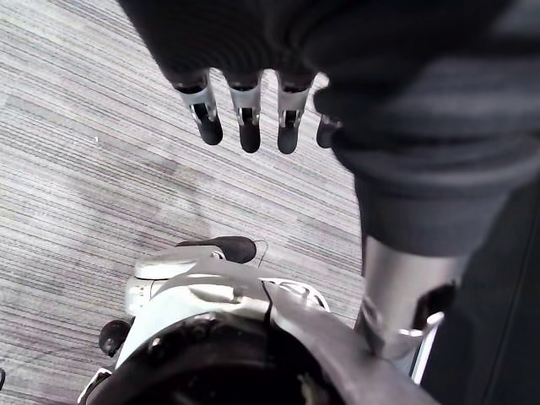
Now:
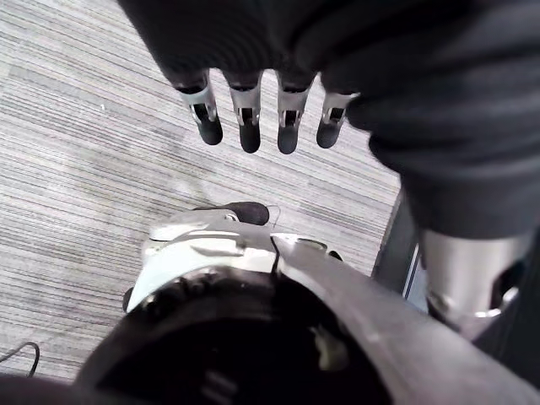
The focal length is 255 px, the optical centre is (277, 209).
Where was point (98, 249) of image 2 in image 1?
[78, 281]
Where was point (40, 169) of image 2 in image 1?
[28, 197]
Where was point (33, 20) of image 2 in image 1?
[35, 54]
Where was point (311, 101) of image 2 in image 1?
[303, 141]
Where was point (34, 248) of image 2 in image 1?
[13, 277]
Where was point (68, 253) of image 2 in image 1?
[48, 284]
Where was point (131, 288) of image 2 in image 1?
[109, 323]
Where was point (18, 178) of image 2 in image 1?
[5, 206]
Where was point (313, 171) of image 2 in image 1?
[302, 208]
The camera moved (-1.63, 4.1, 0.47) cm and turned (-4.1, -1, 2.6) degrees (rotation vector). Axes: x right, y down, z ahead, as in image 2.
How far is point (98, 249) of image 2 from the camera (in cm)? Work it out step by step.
In image 1: (78, 281)
Lens distortion: small
Without the rotation = (78, 281) rotated by (4.1, 1, -2.6) degrees = (92, 269)
Shift in y = 269 − 249 = 20 px
Pixels from centre = 269 − 209 = 60 px
Depth = (focal length × move down − pixels from centre × move ahead) ÷ shift = (255 × 4.1 − 60 × 0.47) ÷ 20 = (1045.5 − 28.2) ÷ 20 = 1017.3 ÷ 20 = 50.9 cm
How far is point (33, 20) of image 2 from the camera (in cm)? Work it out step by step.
In image 1: (35, 54)
Lens distortion: too large to triangulate
Depth by eye ≈ 46.2 cm
